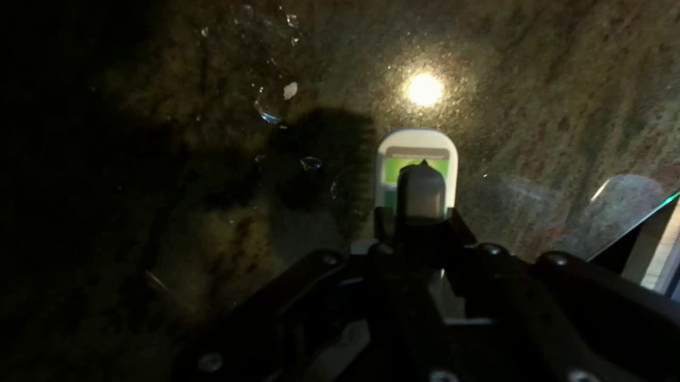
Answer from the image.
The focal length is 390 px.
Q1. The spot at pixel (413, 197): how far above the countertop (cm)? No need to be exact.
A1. about 10 cm

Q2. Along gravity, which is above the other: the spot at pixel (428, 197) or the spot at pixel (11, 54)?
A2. the spot at pixel (428, 197)

